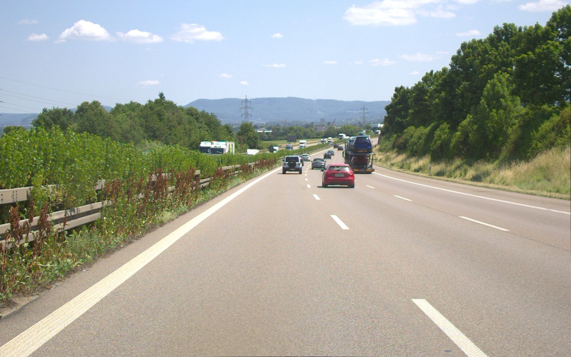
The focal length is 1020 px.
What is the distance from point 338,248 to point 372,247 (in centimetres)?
79

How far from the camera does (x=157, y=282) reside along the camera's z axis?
12.7 metres

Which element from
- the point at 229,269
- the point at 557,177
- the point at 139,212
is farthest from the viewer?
the point at 557,177

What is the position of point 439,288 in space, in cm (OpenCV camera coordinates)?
(189, 137, 1232)

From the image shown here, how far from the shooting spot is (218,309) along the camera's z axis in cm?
1047

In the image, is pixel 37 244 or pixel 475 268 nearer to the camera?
pixel 37 244

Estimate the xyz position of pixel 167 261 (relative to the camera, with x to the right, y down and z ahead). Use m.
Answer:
(-1.75, 1.30, 15.33)

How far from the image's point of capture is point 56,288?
38.7ft

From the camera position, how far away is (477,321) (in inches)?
387

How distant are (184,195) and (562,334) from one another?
19.8 m

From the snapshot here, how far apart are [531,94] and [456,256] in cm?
6451

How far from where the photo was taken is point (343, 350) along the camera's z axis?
8270 mm

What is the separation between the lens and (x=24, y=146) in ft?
45.3

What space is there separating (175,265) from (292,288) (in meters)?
3.03

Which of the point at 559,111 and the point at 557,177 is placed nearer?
the point at 557,177

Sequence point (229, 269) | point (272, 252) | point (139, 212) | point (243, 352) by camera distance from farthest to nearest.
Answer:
point (139, 212) → point (272, 252) → point (229, 269) → point (243, 352)

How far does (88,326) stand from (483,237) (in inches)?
509

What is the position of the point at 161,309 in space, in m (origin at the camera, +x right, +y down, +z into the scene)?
(-1.25, 1.37, 10.42)

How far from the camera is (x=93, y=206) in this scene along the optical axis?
1757cm

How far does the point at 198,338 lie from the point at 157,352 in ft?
2.11

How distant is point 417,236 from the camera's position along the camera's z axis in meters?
20.9

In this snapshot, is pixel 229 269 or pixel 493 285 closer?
pixel 493 285

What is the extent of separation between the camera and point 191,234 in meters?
20.8
